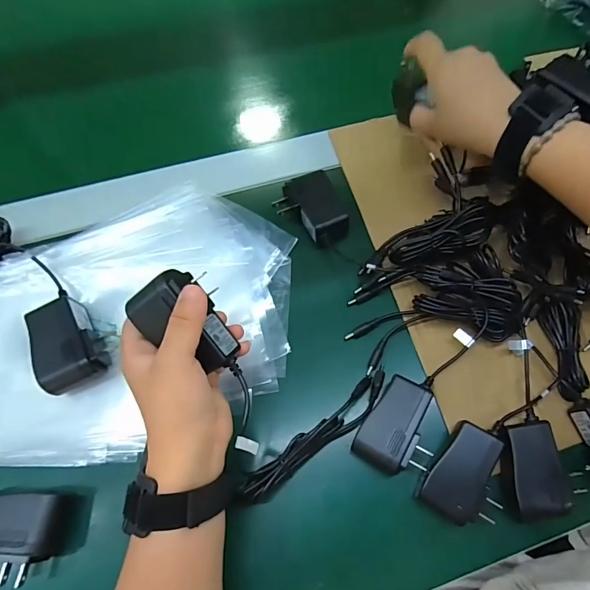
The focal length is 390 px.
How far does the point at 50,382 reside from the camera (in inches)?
12.99

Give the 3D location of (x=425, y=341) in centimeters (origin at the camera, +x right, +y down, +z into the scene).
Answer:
(12.3, 4.3, 34.1)

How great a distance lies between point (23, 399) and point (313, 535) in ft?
0.860

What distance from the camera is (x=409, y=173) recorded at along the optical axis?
44.6cm

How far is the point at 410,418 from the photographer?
29.2 centimetres

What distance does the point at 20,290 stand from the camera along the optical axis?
0.385m

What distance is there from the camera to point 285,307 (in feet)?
1.218

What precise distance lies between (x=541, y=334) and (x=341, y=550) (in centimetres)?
26.0

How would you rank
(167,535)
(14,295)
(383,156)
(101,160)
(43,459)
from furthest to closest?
1. (101,160)
2. (383,156)
3. (14,295)
4. (43,459)
5. (167,535)

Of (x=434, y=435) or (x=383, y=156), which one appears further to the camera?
(x=383, y=156)

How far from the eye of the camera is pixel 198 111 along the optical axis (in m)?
0.799

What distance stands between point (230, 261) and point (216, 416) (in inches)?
6.60

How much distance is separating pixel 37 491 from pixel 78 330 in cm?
12.4

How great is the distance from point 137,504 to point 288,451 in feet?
0.340

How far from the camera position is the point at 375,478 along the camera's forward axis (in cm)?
31.0

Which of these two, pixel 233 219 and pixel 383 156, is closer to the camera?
pixel 233 219

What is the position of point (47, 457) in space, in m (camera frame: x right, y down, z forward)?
(-0.193, 0.132, 0.335)

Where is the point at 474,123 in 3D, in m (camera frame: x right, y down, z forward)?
(0.146, -0.136, 0.307)

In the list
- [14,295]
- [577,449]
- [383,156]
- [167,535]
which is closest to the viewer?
[167,535]

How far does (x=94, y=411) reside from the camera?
0.346m

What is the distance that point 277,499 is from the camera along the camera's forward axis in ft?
0.990

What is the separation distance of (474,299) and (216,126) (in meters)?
0.634

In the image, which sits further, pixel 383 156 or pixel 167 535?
pixel 383 156
